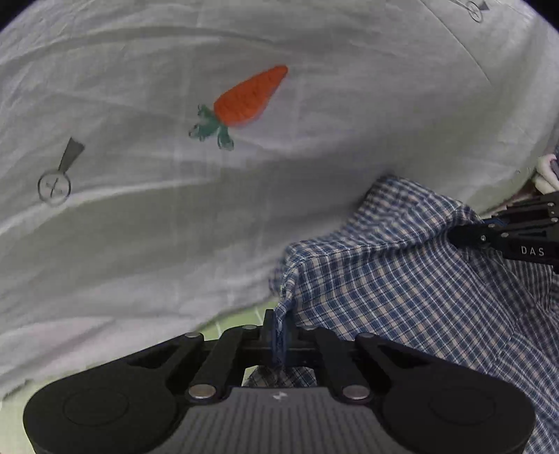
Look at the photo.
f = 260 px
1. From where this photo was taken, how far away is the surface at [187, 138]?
roughly 159 millimeters
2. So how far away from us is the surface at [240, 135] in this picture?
roughly 172 millimeters
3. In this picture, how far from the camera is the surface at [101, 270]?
roughly 195 millimeters
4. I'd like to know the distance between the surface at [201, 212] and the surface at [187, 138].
roughly 64 millimeters
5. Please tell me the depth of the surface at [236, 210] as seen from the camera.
roughly 217 millimeters
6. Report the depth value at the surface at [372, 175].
roughly 247 millimeters
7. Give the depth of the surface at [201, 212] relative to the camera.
roughly 205 millimeters
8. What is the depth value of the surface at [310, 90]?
roughly 165 millimeters
